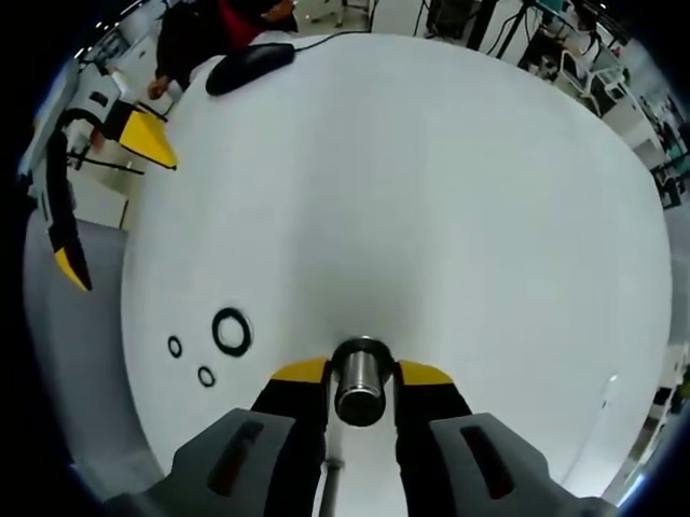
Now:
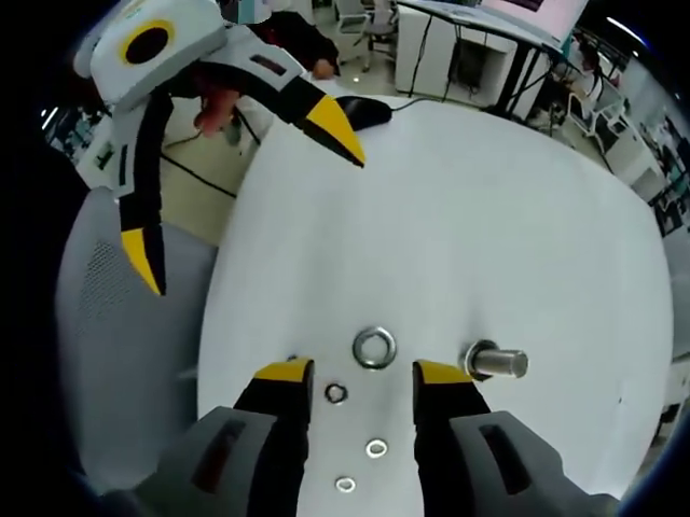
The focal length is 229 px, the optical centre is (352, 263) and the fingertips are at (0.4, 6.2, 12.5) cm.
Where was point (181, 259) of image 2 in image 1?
[97, 251]
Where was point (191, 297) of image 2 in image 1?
[110, 283]
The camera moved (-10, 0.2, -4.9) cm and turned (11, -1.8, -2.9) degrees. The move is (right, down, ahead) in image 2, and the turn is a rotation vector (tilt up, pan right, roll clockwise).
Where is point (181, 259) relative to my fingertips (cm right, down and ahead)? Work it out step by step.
In image 1: (97, 251)
Lens distortion: too large to triangulate
Depth by eye ~ 18.6 cm
Right of the camera ~ -17.5 cm
Down from the camera ~ -0.5 cm
Offset = (right, down, depth) - fingertips = (-17.5, -0.5, 18.6) - (0.4, 6.2, 12.5) = (-17.9, -6.7, 6.1) cm
Would closing now pinch that exact spot? no
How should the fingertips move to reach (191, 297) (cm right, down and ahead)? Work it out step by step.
In image 1: (110, 283)
Lens distortion: too large to triangulate
Depth by eye ~ 19.7 cm
Right of the camera ~ -17.1 cm
Down from the camera ~ 3.6 cm
Offset = (right, down, depth) - fingertips = (-17.1, 3.6, 19.7) - (0.4, 6.2, 12.5) = (-17.5, -2.6, 7.2) cm
Would closing now pinch that exact spot? no
